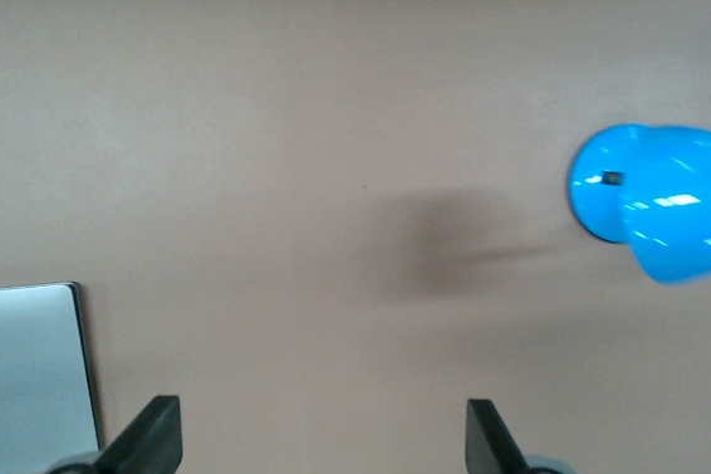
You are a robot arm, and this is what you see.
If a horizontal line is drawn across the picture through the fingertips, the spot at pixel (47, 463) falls below it.
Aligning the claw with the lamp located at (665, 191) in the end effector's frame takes 217 mm to the right and 68 mm up.
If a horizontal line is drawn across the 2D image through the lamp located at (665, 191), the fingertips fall below it.
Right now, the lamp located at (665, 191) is 282 mm from the gripper tips.
